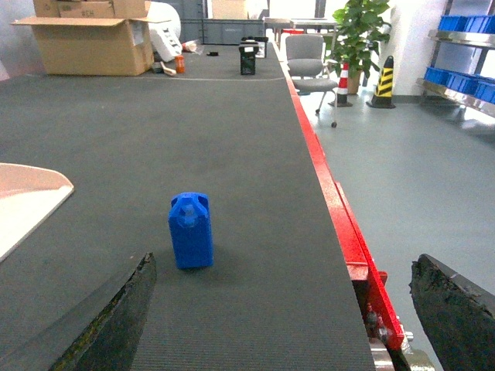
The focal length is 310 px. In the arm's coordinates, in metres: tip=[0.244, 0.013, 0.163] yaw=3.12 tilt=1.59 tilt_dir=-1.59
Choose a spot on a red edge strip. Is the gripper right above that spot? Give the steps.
Red edge strip: pixel (360, 262)
Spot straight below the gripper: below the image
Error right in the image: about 0.130 m
Error up in the image: about 0.245 m
Image right, in the arm's axes = (cos(yaw), sin(yaw)) = (cos(3.12), sin(3.12)) = (-1.000, 0.022)
Image up, in the arm's axes = (-sin(yaw), cos(yaw)) = (-0.022, -1.000)
Move = error right * image right + error up * image up = 0.130 * (-1.000, 0.022) + 0.245 * (-0.022, -1.000) = (-0.135, -0.242) m
Goal = tip + move = (0.244, 0.013) + (-0.135, -0.242) = (0.109, -0.229) m
Distance to move = sqrt((-0.135)^2 + (-0.242)^2) = 0.277 m
Lined up (within 0.02 m)? 0.277 >= 0.02, so no
